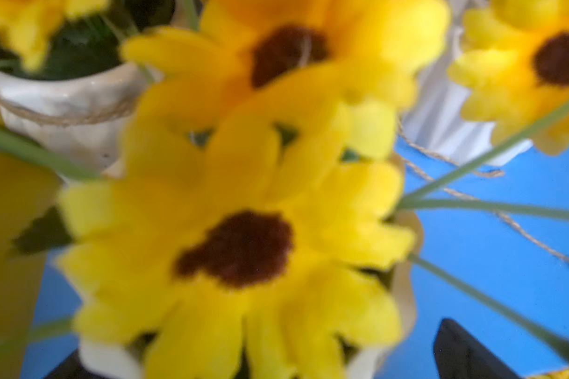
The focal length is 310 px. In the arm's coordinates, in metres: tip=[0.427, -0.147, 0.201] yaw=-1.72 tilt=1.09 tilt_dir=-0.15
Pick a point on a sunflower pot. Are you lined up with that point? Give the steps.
Sunflower pot: at (458, 140)
Spot straight below the gripper: (278, 350)
Offset right in the picture ≈ 0.097 m
Offset up in the picture ≈ 0.089 m
Picture right, in the arm's axes = (cos(yaw), sin(yaw)) = (cos(-1.72), sin(-1.72)) = (-0.149, -0.989)
Picture up, in the arm's axes = (-sin(yaw), cos(yaw)) = (0.989, -0.149)
Move = offset right * picture right + offset up * picture up = 0.097 * (-0.149, -0.989) + 0.089 * (0.989, -0.149) = (0.074, -0.109) m
Goal = tip + move = (0.427, -0.147) + (0.074, -0.109) = (0.501, -0.256) m
Length of the move = sqrt(0.074^2 + (-0.109)^2) = 0.132 m
Lined up (within 0.02 m)? 0.132 >= 0.02, so no
